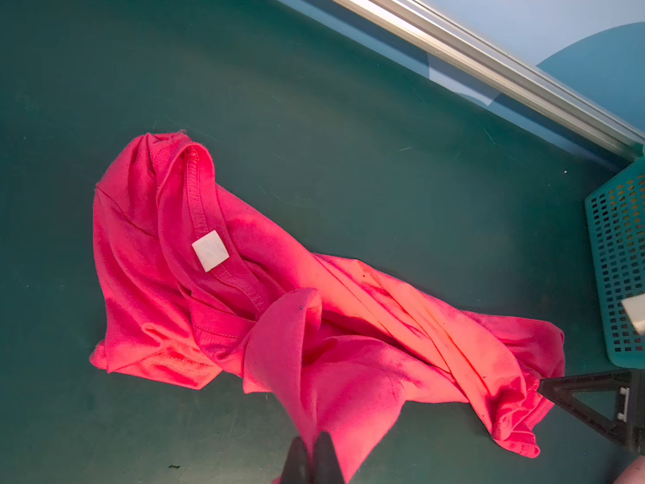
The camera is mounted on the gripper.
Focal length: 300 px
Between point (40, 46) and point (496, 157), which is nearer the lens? Point (40, 46).
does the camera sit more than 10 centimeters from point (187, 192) Yes.
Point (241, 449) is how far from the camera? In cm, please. 24.6 centimeters.
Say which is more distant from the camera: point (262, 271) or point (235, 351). Point (262, 271).
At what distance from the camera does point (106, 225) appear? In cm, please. 23.3 centimeters.
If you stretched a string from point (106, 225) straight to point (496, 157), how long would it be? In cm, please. 52.9 centimeters.
